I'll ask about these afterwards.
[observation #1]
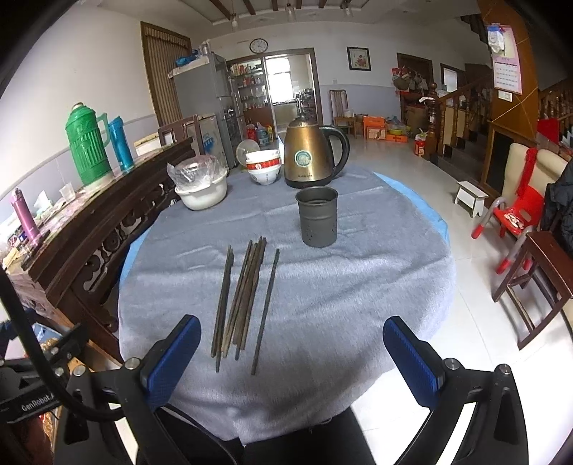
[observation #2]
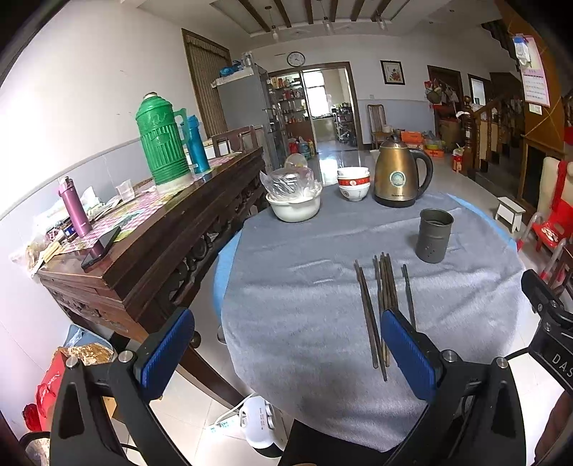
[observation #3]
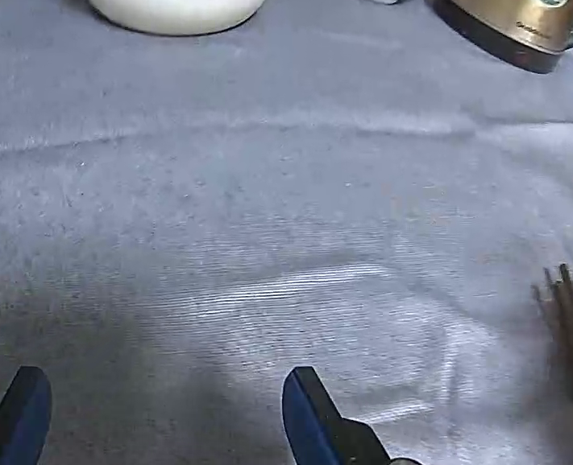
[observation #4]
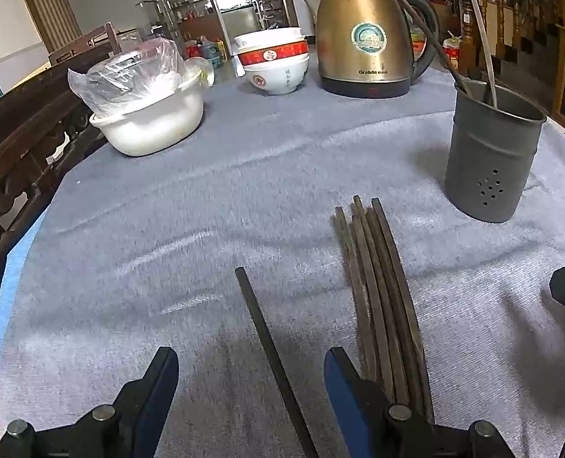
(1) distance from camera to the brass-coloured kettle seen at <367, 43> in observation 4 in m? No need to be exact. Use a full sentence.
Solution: The distance from the camera to the brass-coloured kettle seen at <367, 43> in observation 4 is 0.4 metres.
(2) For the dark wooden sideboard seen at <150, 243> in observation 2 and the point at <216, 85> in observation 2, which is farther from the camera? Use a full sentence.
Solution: Of the dark wooden sideboard seen at <150, 243> in observation 2 and the point at <216, 85> in observation 2, the one farther from the camera is the point at <216, 85> in observation 2.
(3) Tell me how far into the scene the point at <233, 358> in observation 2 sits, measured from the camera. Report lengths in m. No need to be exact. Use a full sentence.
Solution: The range from the camera to the point at <233, 358> in observation 2 is 0.3 metres.
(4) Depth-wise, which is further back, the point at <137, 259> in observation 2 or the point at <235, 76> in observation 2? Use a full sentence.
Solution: Checking the point at <137, 259> in observation 2 against the point at <235, 76> in observation 2, the farther from the camera turns out to be the point at <235, 76> in observation 2.
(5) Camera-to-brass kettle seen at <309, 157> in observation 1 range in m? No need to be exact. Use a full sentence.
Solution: The range from the camera to the brass kettle seen at <309, 157> in observation 1 is 0.6 metres.
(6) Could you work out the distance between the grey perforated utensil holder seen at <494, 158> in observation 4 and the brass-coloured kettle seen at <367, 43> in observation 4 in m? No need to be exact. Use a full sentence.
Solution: The 3D distance between the grey perforated utensil holder seen at <494, 158> in observation 4 and the brass-coloured kettle seen at <367, 43> in observation 4 comes to 0.3 metres.
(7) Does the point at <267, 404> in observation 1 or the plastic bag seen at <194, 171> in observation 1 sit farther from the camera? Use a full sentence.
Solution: Between the point at <267, 404> in observation 1 and the plastic bag seen at <194, 171> in observation 1, the more distant from the lens is the plastic bag seen at <194, 171> in observation 1.
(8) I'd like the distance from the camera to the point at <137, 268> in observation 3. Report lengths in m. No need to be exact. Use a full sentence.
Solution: The photo places the point at <137, 268> in observation 3 at a depth of 0.2 metres.
